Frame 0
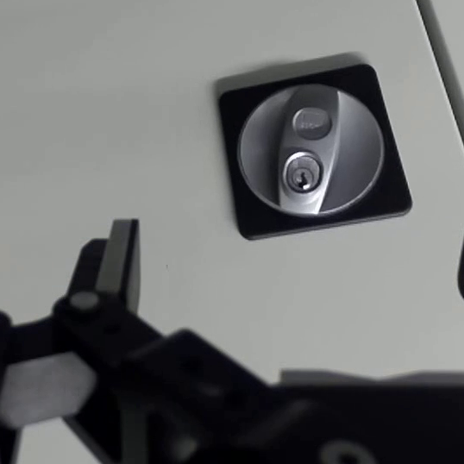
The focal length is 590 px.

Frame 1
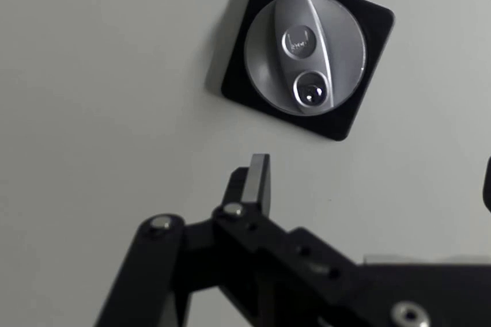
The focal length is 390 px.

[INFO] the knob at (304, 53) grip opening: 3.3 in.
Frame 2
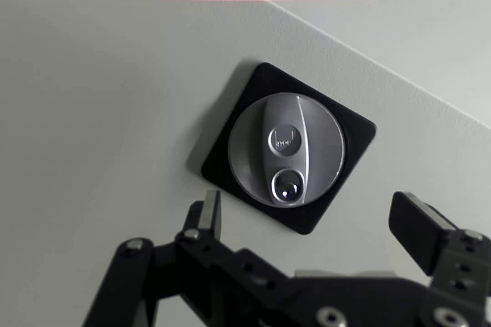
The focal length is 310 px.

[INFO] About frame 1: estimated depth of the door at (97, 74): 11.1 in.
